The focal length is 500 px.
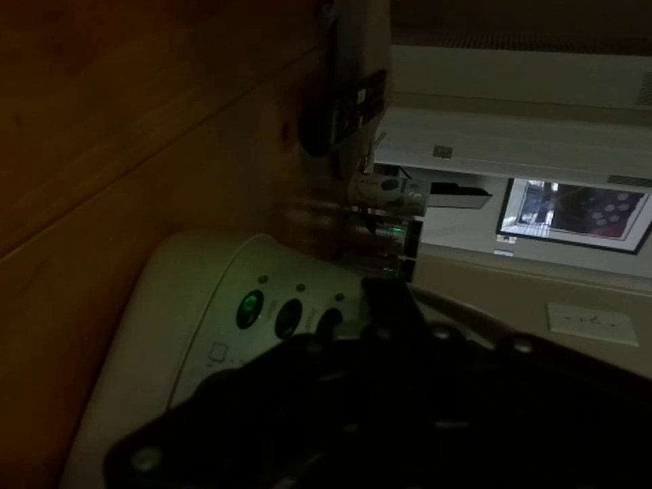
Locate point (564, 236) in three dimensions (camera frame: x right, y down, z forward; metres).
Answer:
(1.287, -0.046, 2.790)

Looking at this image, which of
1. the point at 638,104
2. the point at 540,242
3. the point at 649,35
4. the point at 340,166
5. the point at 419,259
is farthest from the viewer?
the point at 540,242

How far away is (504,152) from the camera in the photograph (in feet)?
5.303

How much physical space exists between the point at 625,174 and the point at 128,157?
169.0 cm

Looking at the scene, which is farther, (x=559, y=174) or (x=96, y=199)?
(x=559, y=174)

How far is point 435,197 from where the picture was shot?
233.4 cm

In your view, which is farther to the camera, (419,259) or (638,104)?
(638,104)

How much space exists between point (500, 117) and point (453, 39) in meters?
0.383

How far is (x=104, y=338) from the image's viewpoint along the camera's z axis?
200 millimetres

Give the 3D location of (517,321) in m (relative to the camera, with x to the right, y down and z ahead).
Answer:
(0.283, 0.114, 0.756)

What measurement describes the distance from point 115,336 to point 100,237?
40mm

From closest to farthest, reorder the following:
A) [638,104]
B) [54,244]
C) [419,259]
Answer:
1. [54,244]
2. [419,259]
3. [638,104]

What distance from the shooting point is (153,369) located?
0.586 feet

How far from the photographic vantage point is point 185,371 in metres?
0.176

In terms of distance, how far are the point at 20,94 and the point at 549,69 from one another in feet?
5.668

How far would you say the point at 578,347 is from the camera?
71.4cm

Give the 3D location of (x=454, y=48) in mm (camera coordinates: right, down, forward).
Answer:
(419, -642, 1665)

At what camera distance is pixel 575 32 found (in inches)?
71.03

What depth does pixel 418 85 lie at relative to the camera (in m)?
1.745

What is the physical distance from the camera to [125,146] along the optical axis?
193 mm

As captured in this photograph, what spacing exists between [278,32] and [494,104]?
1.492 meters

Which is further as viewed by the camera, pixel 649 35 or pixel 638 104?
pixel 649 35

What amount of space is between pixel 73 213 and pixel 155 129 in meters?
0.057
